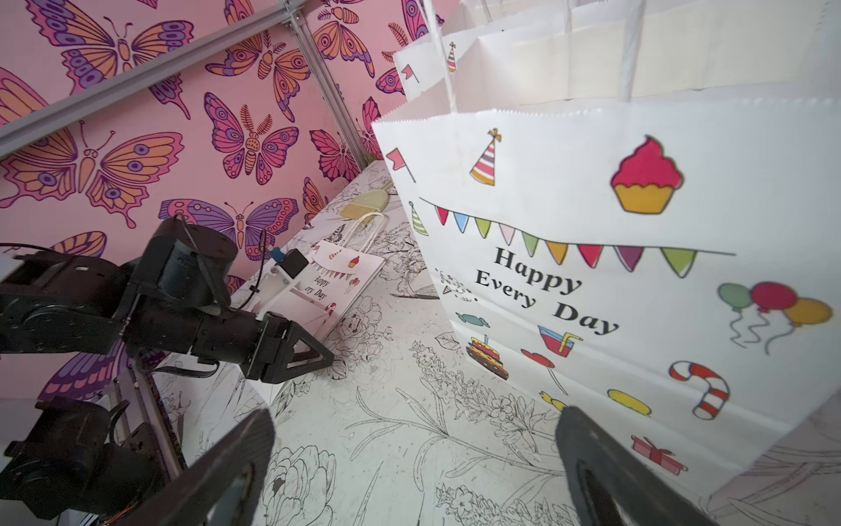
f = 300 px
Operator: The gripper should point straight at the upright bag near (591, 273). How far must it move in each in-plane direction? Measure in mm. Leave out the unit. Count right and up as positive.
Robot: [88, 16]
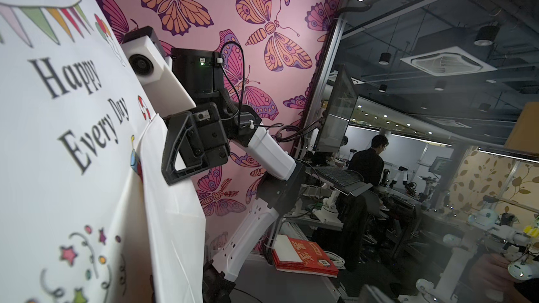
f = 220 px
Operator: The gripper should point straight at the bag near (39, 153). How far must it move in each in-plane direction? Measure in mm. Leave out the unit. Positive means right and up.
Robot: [-67, 63]
